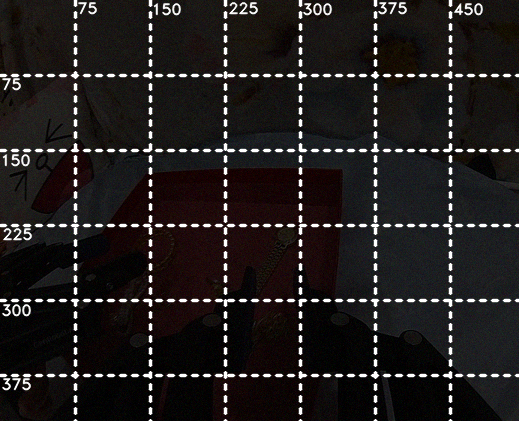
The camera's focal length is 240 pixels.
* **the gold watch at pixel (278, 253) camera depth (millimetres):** 215
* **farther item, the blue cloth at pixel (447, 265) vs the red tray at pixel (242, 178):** red tray
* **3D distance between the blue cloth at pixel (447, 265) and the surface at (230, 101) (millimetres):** 337
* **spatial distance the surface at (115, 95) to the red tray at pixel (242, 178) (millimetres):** 355
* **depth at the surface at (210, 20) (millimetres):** 221
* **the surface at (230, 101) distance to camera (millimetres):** 325
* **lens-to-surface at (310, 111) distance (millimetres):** 297
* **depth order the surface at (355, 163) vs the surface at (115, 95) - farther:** surface at (115, 95)
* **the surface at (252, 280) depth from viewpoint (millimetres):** 105
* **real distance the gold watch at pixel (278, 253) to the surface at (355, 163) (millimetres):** 147
